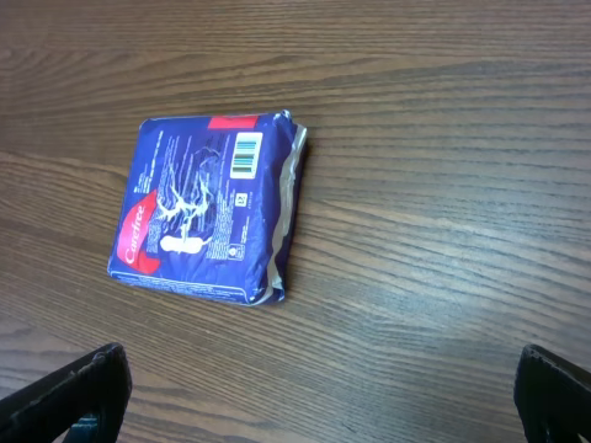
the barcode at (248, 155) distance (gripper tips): 0.192 m.
